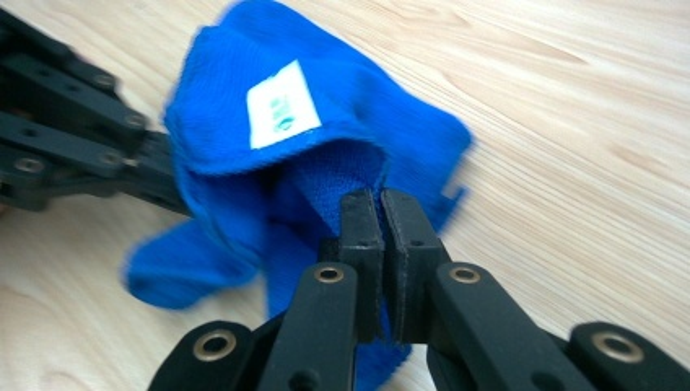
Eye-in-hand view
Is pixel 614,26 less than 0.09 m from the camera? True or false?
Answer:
False.
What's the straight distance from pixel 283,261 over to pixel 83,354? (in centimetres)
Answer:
8.8
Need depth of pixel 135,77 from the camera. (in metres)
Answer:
0.242
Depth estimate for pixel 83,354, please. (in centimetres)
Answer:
13.8
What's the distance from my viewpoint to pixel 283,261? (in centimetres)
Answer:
13.6
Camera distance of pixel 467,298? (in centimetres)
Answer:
6.2
